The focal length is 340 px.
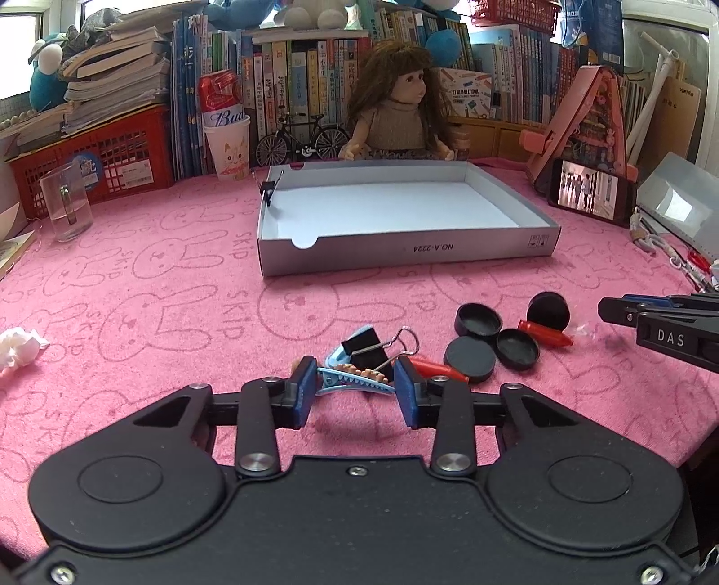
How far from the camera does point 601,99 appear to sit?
36.4 centimetres

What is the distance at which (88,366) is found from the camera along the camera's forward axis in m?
0.182

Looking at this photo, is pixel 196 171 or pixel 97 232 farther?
pixel 196 171

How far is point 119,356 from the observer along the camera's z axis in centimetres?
19.5

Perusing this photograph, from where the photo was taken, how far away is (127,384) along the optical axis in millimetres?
177

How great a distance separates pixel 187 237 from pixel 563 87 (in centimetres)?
83.3

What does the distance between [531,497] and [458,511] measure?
0.046 feet

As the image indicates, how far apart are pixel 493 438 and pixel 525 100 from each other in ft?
2.356

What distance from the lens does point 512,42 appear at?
1.650 ft

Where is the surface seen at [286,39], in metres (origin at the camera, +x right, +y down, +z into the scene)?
(-0.123, -0.422, 0.458)

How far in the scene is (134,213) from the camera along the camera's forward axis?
0.413 meters

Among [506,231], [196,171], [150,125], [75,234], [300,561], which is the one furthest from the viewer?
[196,171]

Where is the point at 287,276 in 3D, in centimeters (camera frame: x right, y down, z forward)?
(-5.9, -0.6, 28.0)

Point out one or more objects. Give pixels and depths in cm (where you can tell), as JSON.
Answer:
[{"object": "brown acorn", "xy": [295, 362]}, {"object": "white shallow box", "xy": [405, 252], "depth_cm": 28.5}, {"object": "glass", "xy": [68, 207]}, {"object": "blue toothed hair clip", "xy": [360, 380], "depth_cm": 15.1}, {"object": "black binder clip", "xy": [366, 352], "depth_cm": 18.5}]

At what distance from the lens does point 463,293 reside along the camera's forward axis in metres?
0.265

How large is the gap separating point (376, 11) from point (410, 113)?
253 millimetres

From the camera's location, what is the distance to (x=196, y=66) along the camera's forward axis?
1.390ft
